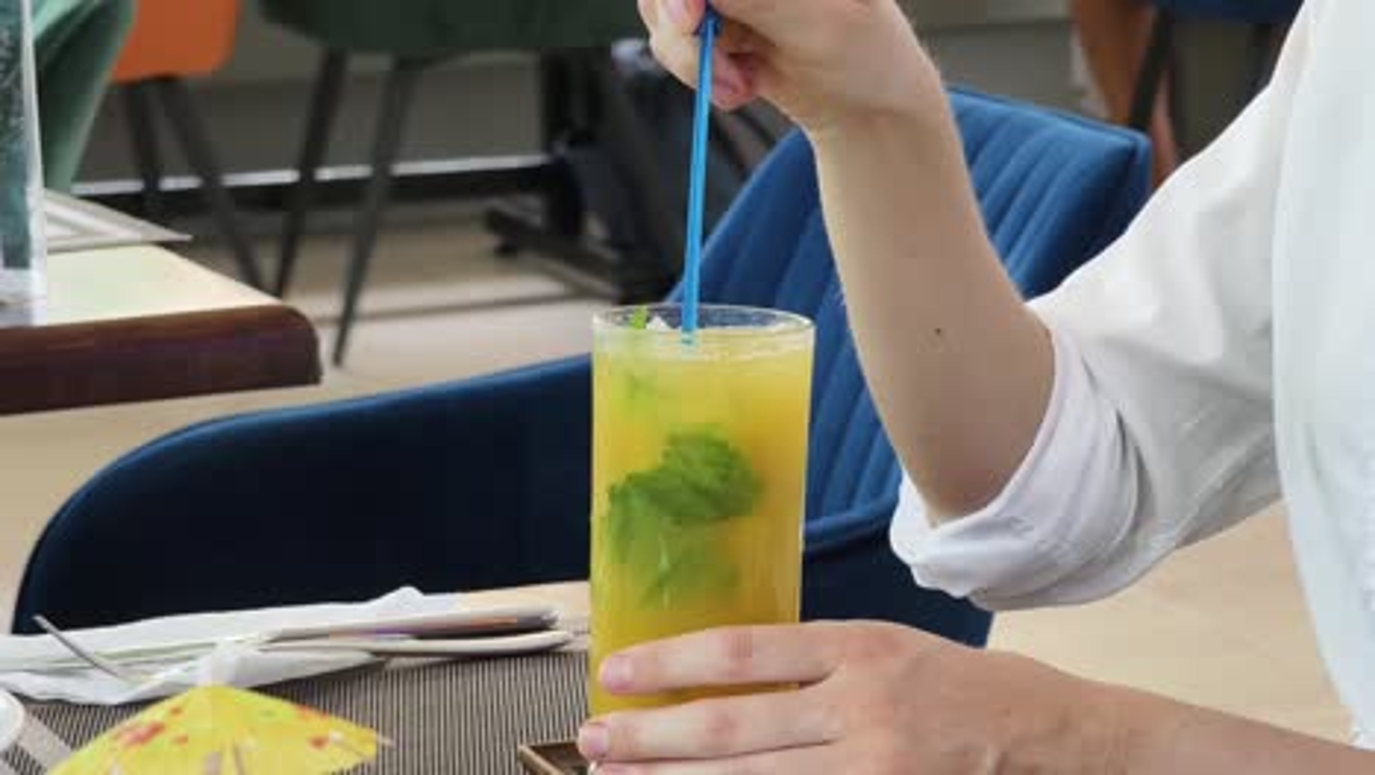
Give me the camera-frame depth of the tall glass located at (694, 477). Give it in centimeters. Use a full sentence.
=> The tall glass located at (694, 477) appears at a camera distance of 137.1 cm.
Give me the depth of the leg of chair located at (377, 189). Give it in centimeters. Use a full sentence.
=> The leg of chair located at (377, 189) appears at a camera distance of 432.2 cm.
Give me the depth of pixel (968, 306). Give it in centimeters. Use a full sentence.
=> Pixel (968, 306) appears at a camera distance of 158.0 cm.
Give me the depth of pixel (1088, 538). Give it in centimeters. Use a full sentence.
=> Pixel (1088, 538) appears at a camera distance of 161.6 cm.
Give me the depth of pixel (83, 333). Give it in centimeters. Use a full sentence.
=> Pixel (83, 333) appears at a camera distance of 177.1 cm.
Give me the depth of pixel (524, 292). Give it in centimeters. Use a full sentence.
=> Pixel (524, 292) appears at a camera distance of 480.5 cm.
